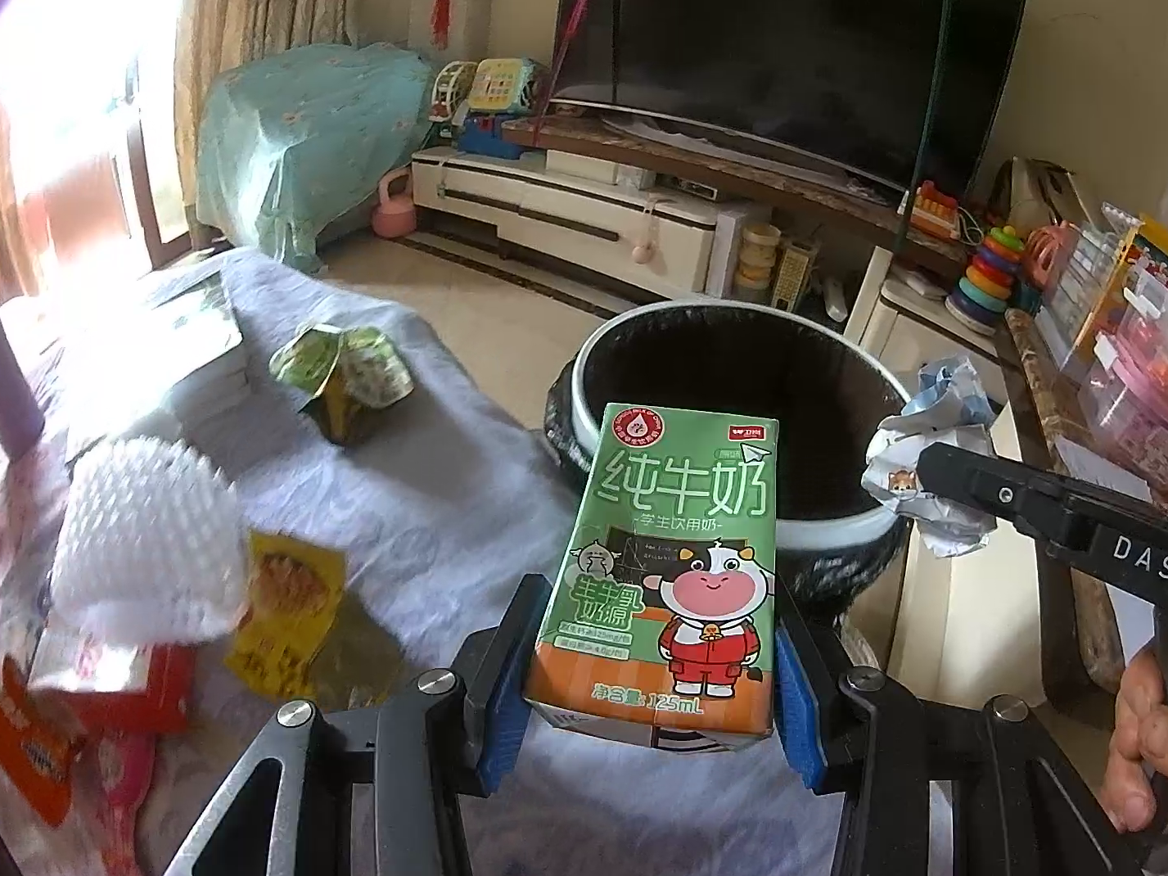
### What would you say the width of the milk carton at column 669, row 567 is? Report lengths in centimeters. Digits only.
4.4

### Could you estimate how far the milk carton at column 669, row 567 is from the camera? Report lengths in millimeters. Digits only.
102

